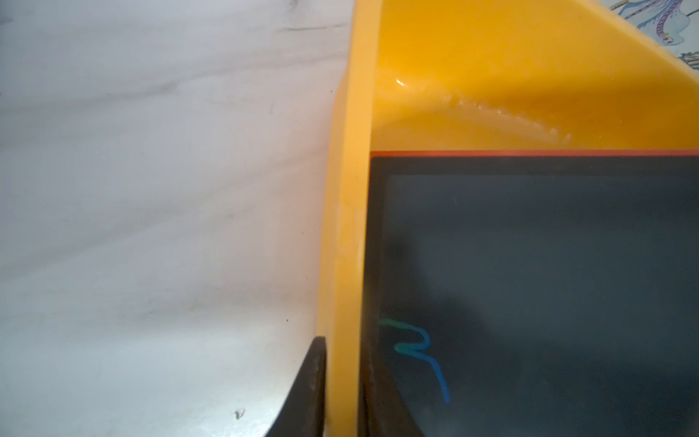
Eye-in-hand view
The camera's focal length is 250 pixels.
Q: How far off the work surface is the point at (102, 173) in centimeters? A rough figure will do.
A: It's 0 centimetres up.
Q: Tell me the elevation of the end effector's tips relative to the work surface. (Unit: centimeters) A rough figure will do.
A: I'd estimate 4 centimetres.
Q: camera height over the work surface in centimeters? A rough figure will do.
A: The camera is at 13 centimetres.
